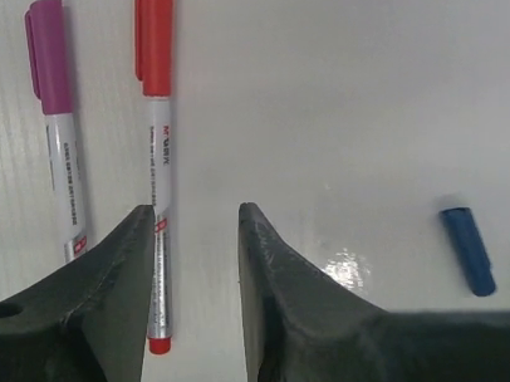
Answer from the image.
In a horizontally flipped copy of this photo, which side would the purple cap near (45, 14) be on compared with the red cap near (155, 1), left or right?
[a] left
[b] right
[b] right
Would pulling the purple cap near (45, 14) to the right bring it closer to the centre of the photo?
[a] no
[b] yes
[b] yes
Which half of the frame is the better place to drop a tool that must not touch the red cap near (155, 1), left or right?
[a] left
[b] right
[b] right
